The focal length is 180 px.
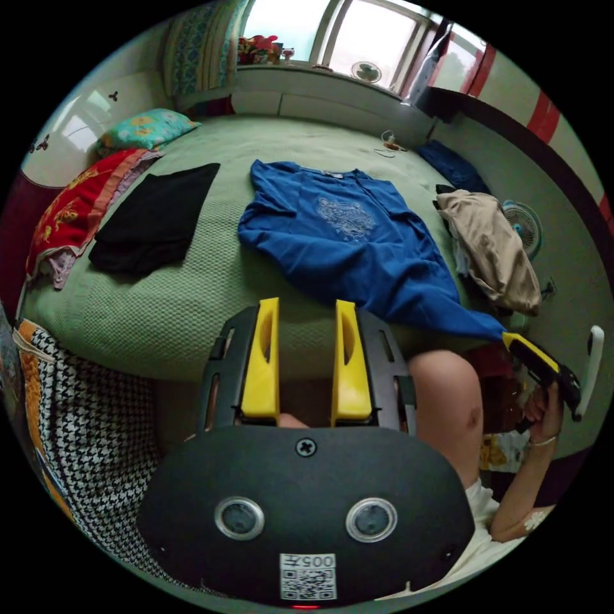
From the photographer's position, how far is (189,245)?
297 millimetres

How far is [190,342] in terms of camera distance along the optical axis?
0.254 meters

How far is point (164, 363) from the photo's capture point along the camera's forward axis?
0.251 m

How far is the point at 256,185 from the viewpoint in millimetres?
368

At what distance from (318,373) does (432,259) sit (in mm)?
387

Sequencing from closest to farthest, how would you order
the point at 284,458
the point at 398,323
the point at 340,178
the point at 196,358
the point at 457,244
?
the point at 284,458 < the point at 196,358 < the point at 398,323 < the point at 457,244 < the point at 340,178

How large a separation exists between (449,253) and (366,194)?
1.024 feet

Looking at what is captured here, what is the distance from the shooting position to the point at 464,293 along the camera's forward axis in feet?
1.253

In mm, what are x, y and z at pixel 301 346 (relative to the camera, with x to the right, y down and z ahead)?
(-14, 57, 290)

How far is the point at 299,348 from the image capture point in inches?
11.44

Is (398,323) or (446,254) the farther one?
(446,254)

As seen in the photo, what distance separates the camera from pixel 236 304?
282 millimetres

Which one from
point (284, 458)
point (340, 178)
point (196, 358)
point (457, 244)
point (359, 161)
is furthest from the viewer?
point (359, 161)

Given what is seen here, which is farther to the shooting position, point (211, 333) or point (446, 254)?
point (446, 254)

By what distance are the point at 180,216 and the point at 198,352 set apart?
11.79 inches

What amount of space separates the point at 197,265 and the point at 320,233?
25.8 centimetres

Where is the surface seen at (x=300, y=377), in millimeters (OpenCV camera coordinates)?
(-18, 119, 315)

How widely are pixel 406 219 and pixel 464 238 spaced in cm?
17.6

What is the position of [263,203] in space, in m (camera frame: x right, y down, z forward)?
(-0.101, -0.239, 0.347)

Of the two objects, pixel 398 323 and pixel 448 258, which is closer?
pixel 398 323

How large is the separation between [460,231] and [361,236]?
0.280m

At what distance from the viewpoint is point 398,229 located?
408mm

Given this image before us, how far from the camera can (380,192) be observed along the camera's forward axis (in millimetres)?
477
